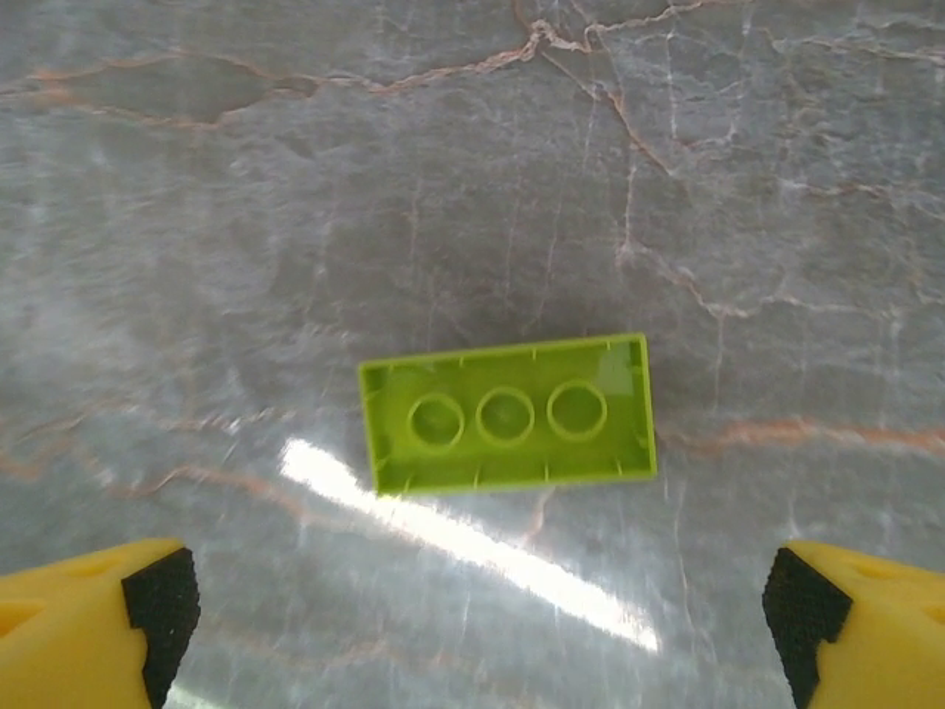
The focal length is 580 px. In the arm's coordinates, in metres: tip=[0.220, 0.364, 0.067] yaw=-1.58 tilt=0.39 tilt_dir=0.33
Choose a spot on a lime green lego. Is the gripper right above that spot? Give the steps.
Lime green lego: pixel (507, 414)
Where the gripper would land: (502, 491)
Offset right in the image ≈ 0.001 m
Offset up in the image ≈ 0.017 m
Image right, in the arm's axes = (cos(yaw), sin(yaw)) = (cos(-1.58), sin(-1.58)) = (-0.009, -1.000)
Image up, in the arm's axes = (-sin(yaw), cos(yaw)) = (1.000, -0.009)
Move = offset right × image right + offset up × image up = 0.001 × (-0.009, -1.000) + 0.017 × (1.000, -0.009) = (0.017, -0.001) m
Goal = tip + move = (0.220, 0.364) + (0.017, -0.001) = (0.237, 0.363) m
Distance to move = √(0.017² + (-0.001)²) = 0.017 m
Lined up (within 0.02 m)? 0.017 < 0.02, so yes
